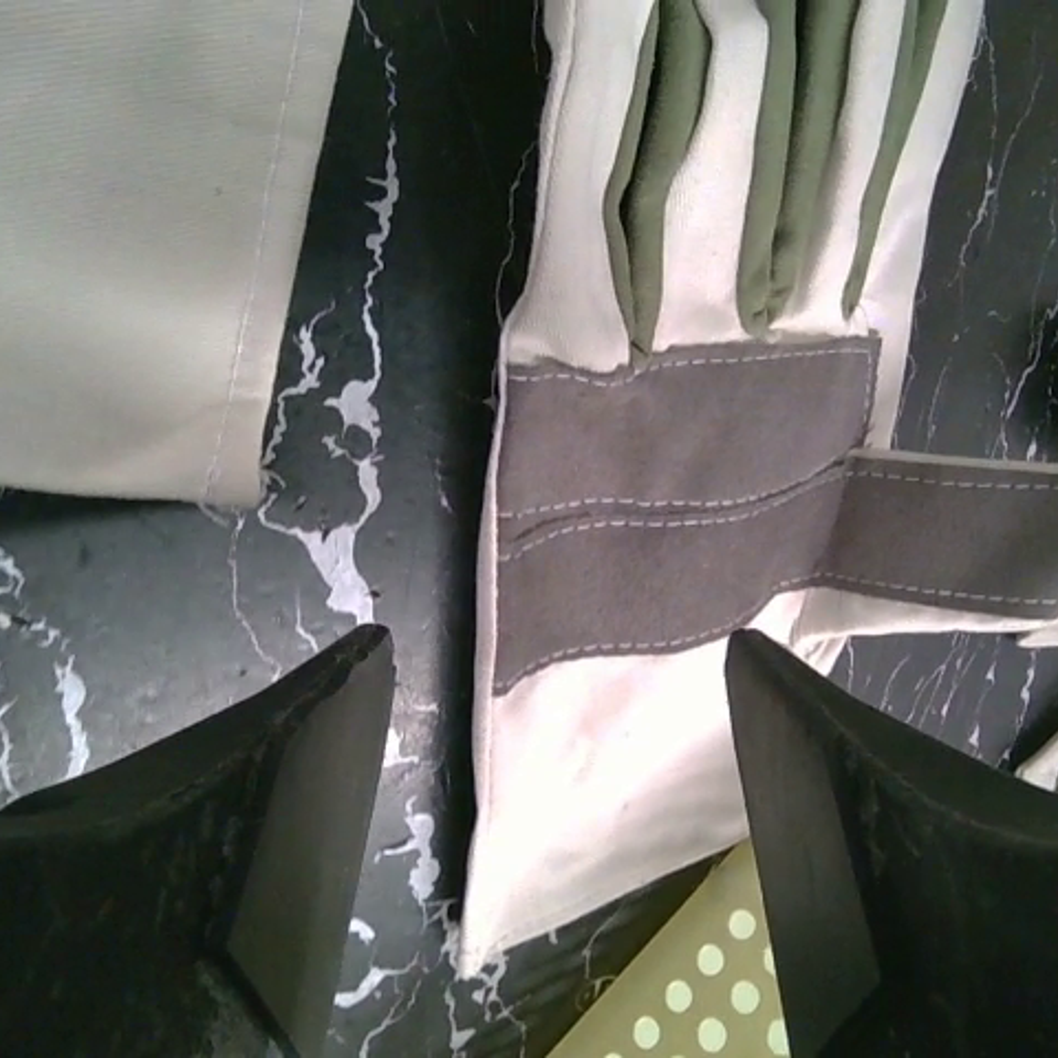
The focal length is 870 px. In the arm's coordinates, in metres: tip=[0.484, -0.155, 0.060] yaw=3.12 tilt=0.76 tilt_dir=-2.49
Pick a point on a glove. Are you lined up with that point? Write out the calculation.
Glove: at (695, 483)
Spot straight below the gripper: (432, 552)
Gap right in the image ≈ 0.059 m
Gap up in the image ≈ 0.007 m
Image right, in the arm's axes = (cos(yaw), sin(yaw)) = (cos(3.12), sin(3.12)) = (-1.000, 0.022)
Image up, in the arm's axes = (-sin(yaw), cos(yaw)) = (-0.022, -1.000)
Move = gap right × image right + gap up × image up = 0.059 × (-1.000, 0.022) + 0.007 × (-0.022, -1.000) = (-0.059, -0.006) m
Goal = tip + move = (0.484, -0.155) + (-0.059, -0.006) = (0.425, -0.161) m
Length of the move = √((-0.059)² + (-0.006)²) = 0.059 m
Lined up (within 0.02 m)? 0.059 ≥ 0.02, so no
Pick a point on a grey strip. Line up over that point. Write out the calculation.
Grey strip: at (715, 428)
Spot straight below the gripper: (432, 552)
Gap right in the image ≈ 0.065 m
Gap up in the image ≈ 0.019 m
Image right, in the arm's axes = (cos(yaw), sin(yaw)) = (cos(3.12), sin(3.12)) = (-1.000, 0.022)
Image up, in the arm's axes = (-sin(yaw), cos(yaw)) = (-0.022, -1.000)
Move = gap right × image right + gap up × image up = 0.065 × (-1.000, 0.022) + 0.019 × (-0.022, -1.000) = (-0.065, -0.018) m
Goal = tip + move = (0.484, -0.155) + (-0.065, -0.018) = (0.419, -0.173) m
Length of the move = √((-0.065)² + (-0.018)²) = 0.067 m
Lined up already (within 0.02 m)? 0.067 ≥ 0.02, so no
